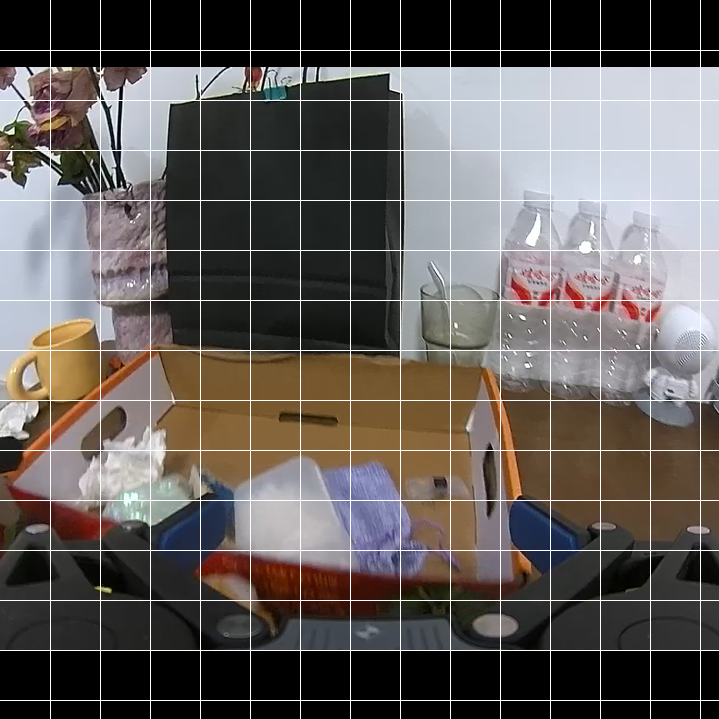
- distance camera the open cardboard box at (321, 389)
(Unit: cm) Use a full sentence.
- The distance from the camera to the open cardboard box at (321, 389) comes out to 40.6 cm.
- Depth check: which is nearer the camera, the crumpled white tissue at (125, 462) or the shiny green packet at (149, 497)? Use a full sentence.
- Of the crumpled white tissue at (125, 462) and the shiny green packet at (149, 497), the lower depth value goes to the shiny green packet.
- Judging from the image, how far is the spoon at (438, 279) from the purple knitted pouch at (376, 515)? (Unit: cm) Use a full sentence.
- The distance separating the spoon at (438, 279) and the purple knitted pouch at (376, 515) is roughly 30.6 cm.
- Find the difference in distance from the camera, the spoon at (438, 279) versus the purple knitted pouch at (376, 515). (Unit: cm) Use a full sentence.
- Seen from the camera, the spoon at (438, 279) lies further off than the purple knitted pouch at (376, 515) by about 21.4 cm.
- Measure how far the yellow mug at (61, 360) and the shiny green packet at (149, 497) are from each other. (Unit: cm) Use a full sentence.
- The real-world distance between the yellow mug at (61, 360) and the shiny green packet at (149, 497) is approximately 30.7 cm.
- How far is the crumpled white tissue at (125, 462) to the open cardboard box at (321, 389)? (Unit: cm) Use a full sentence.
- The direct distance between the crumpled white tissue at (125, 462) and the open cardboard box at (321, 389) works out to 19.1 cm.
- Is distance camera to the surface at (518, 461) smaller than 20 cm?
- No
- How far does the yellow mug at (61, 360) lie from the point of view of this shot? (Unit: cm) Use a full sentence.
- Seen from the camera, the yellow mug at (61, 360) lies at a depth of 43.0 cm.
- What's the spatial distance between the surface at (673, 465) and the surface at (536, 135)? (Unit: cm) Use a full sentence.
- The real-world distance between the surface at (673, 465) and the surface at (536, 135) is approximately 37.7 cm.
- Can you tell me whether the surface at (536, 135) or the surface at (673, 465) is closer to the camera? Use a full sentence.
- Between the surface at (536, 135) and the surface at (673, 465), the one that comes first in depth is the surface at (673, 465).
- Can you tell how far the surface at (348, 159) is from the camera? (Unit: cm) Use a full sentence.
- Seen from the camera, the surface at (348, 159) lies at a depth of 36.4 cm.
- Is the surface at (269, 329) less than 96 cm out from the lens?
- Yes
